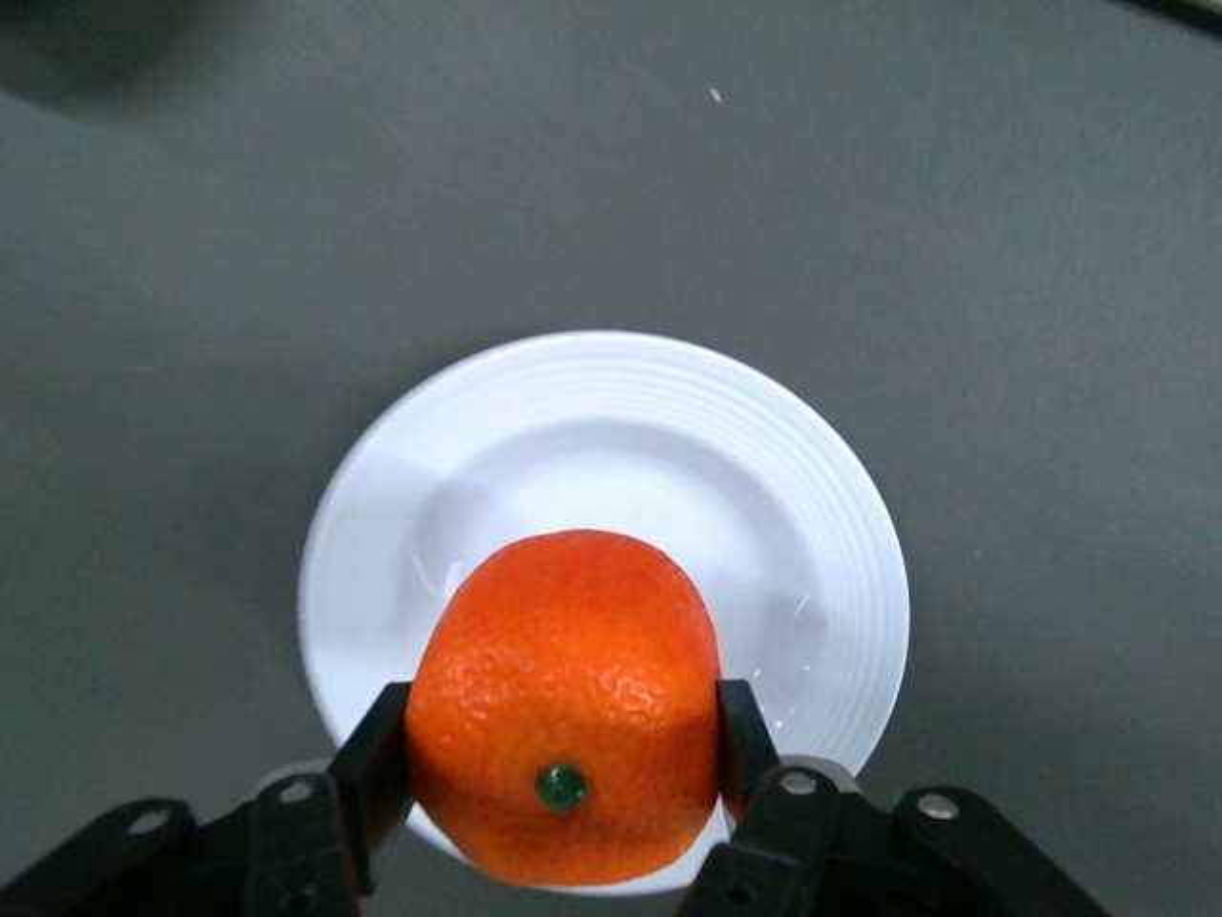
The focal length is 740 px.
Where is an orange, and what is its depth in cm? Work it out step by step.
Location: (562, 705)
Edges: (407, 705), (717, 710)
Apparent span = √((717 - 407)² + (710 - 705)²) = 310 px
Actual span ≈ 5.9 cm
Distance from the camera = focal length · actual span / apparent span = 740 · 5.9 / 310 = 14.1 cm
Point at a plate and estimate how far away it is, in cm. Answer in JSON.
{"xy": [652, 438], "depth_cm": 27.3}
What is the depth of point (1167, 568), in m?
0.300
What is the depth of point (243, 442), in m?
0.297
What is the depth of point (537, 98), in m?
0.266
